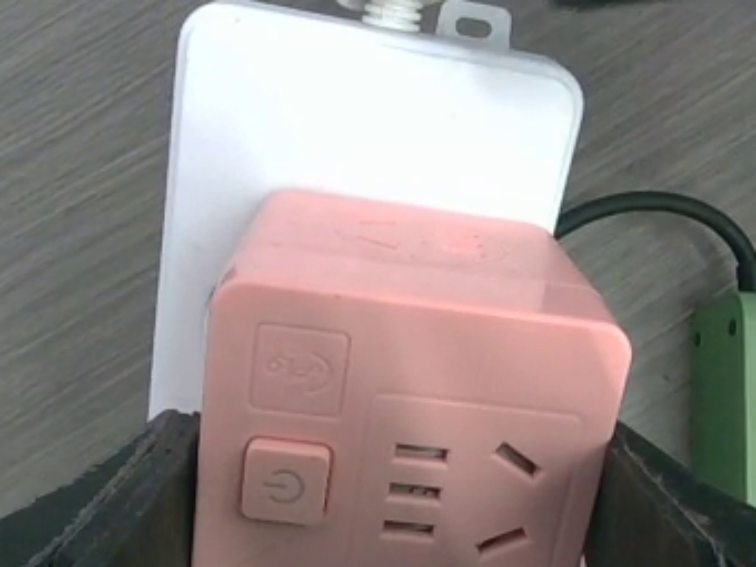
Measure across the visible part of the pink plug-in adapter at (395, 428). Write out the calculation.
Real span ≈ 5.6 cm
Edges: (205, 406), (600, 453)
Span in the image = sqrt((600 - 205)^2 + (453 - 406)^2) = 398 px
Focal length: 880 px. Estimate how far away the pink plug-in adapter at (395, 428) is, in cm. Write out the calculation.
Depth = focal length * real span / span in the image = 880 * 5.6 / 398 = 12.4 cm
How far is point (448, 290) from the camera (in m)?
0.12
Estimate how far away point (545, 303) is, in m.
0.12
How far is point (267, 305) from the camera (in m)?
0.12
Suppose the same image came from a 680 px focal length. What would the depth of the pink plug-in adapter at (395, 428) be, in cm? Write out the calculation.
Depth = focal length * real span / span in the image = 680 * 5.6 / 398 = 9.6 cm
